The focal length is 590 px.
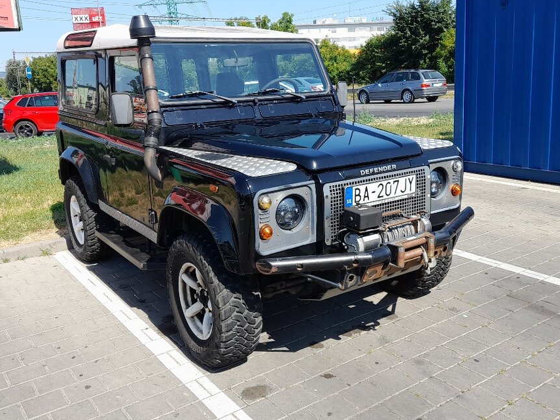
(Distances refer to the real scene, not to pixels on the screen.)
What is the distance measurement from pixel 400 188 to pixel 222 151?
4.13 feet

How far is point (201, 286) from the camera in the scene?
407 centimetres

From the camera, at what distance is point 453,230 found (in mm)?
4051

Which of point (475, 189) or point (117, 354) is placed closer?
point (117, 354)

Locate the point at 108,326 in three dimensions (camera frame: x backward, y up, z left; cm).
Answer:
(-490, -95, 139)

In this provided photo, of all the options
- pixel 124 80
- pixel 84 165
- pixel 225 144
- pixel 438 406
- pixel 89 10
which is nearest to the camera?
pixel 438 406

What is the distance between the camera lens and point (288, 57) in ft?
17.0

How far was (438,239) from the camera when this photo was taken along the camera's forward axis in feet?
12.7

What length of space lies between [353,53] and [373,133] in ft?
182

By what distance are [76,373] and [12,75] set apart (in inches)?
2540

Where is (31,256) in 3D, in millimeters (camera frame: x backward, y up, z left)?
(-6894, -527, 2836)

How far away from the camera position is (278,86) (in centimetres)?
505

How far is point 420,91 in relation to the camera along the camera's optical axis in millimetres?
27735

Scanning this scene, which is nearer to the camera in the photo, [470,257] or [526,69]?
[470,257]

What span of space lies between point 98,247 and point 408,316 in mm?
3313

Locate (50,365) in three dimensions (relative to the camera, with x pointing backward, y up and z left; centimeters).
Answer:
(-430, -111, 164)

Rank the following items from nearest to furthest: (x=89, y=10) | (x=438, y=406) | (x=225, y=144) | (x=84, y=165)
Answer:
(x=438, y=406) < (x=225, y=144) < (x=84, y=165) < (x=89, y=10)

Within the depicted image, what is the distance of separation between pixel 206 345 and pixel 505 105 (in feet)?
24.4

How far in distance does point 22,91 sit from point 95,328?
5835 centimetres

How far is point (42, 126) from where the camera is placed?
66.2ft

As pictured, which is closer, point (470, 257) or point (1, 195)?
point (470, 257)

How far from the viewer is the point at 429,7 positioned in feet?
134

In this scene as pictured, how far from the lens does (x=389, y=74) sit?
96.7 feet
